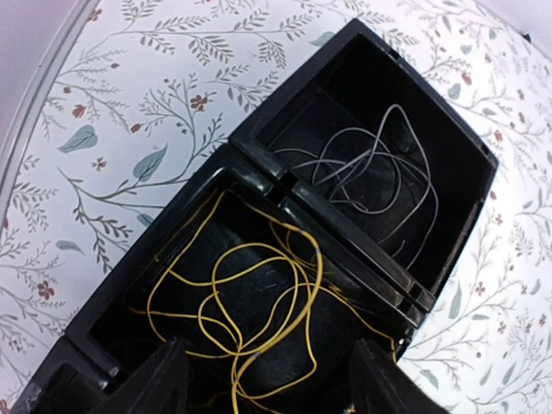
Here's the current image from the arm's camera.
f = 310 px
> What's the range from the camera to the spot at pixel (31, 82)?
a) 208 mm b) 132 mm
a) 208 mm
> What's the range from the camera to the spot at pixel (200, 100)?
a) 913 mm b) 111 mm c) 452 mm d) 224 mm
d) 224 mm
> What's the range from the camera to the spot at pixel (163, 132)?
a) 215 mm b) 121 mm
a) 215 mm
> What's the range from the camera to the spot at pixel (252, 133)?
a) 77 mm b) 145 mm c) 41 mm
b) 145 mm
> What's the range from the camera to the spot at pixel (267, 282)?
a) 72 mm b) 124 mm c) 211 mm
c) 211 mm
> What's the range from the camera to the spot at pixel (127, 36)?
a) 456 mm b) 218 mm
b) 218 mm
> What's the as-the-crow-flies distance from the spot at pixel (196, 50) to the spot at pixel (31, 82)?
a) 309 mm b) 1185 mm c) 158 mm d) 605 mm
c) 158 mm
